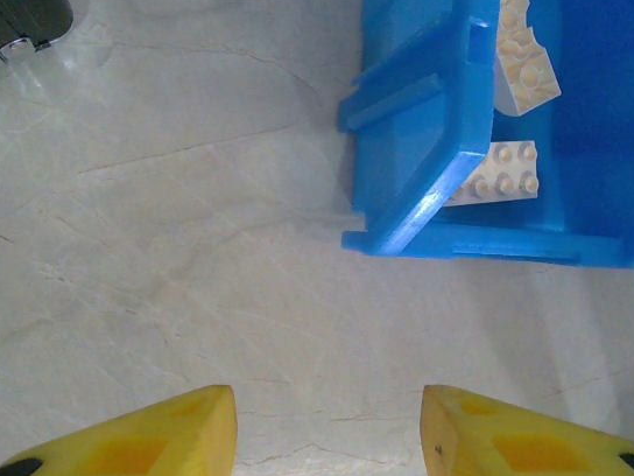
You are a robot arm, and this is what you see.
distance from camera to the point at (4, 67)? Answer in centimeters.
19.0
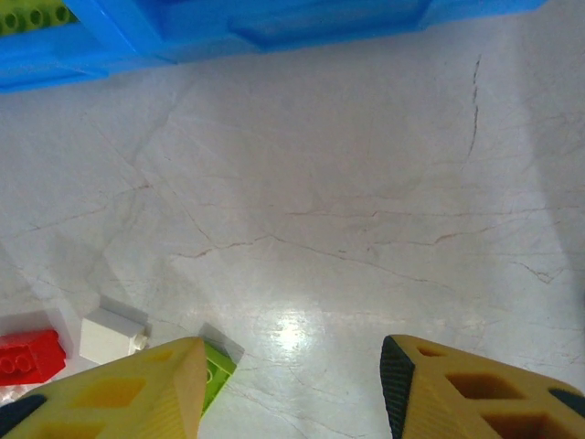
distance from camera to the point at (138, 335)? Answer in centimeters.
24.1
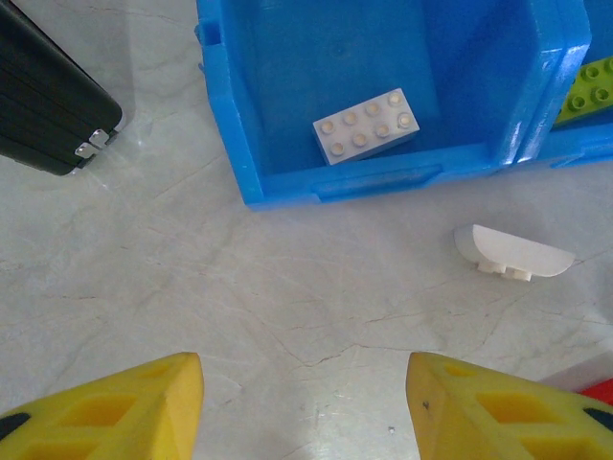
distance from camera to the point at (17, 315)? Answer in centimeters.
26.4
